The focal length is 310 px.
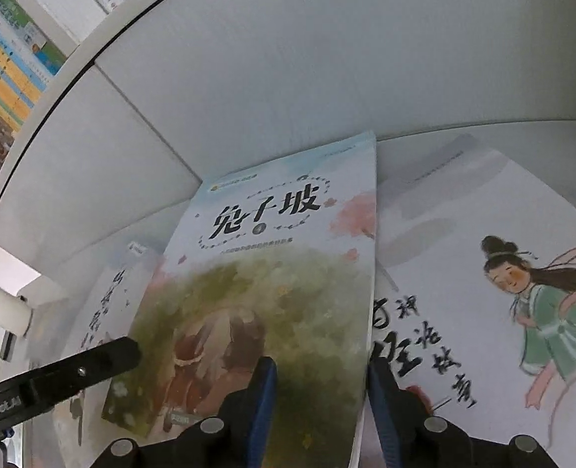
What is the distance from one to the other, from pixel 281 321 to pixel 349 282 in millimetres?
39

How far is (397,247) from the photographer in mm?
153

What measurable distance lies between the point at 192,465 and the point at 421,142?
0.737 ft

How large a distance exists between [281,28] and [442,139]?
13.5cm

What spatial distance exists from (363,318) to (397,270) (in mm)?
33

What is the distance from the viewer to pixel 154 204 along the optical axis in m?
0.323

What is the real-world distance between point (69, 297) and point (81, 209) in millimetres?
122

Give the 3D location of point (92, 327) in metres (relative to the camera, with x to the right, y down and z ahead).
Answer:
(-0.198, 0.083, 0.253)

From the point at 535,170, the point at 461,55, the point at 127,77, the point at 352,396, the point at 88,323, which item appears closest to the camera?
the point at 352,396

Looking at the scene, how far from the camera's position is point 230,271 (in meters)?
0.189

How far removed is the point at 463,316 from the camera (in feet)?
0.377

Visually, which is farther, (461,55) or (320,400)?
(461,55)

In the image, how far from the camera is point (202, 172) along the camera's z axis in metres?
0.284

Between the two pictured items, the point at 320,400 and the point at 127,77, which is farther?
the point at 127,77

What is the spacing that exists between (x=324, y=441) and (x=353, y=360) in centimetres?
3.7

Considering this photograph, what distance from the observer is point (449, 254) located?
0.137 meters

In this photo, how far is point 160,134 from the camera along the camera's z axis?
0.248m

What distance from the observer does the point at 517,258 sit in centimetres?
11.6

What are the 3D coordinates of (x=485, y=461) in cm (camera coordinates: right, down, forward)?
(5.2, 5.8, 5.1)

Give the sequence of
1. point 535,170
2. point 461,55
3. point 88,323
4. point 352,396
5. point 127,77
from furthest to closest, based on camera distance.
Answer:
point 88,323 > point 127,77 > point 461,55 > point 535,170 > point 352,396

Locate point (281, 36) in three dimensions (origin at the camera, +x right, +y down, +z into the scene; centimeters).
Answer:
(-0.7, -13.4, 17.6)

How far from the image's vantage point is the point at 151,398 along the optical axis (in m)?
0.151

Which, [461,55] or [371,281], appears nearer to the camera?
[371,281]
